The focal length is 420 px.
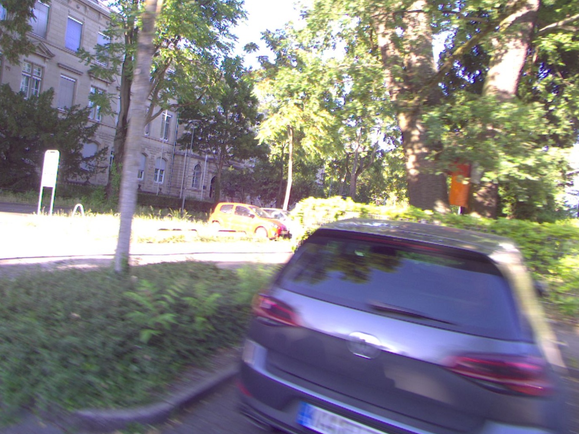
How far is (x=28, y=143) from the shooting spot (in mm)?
24420

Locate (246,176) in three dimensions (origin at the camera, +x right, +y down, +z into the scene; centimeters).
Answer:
(-476, -430, 4602)

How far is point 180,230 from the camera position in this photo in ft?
42.0

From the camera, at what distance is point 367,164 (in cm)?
3779

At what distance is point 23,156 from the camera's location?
911 inches

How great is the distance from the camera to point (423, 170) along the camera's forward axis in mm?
9064

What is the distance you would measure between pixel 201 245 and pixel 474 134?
7735mm

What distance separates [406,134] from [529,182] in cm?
314

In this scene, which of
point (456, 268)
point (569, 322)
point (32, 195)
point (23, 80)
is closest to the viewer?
point (456, 268)

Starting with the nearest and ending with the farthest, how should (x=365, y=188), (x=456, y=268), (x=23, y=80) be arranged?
(x=456, y=268) → (x=23, y=80) → (x=365, y=188)

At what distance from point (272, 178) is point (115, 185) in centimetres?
2344

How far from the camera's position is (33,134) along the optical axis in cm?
2182

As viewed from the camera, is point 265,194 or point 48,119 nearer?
point 48,119

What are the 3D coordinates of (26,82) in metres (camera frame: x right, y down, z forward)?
(-21.74, -10.71, 33.54)

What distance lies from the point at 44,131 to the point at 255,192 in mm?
25085

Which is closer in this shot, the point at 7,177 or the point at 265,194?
the point at 7,177

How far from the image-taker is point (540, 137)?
8.52 m

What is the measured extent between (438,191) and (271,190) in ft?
138

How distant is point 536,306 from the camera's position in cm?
213

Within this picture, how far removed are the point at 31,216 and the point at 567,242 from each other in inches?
683

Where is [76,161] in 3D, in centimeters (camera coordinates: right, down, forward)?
(-1401, -349, 2687)

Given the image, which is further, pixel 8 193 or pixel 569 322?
pixel 8 193

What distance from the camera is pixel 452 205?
11916 mm
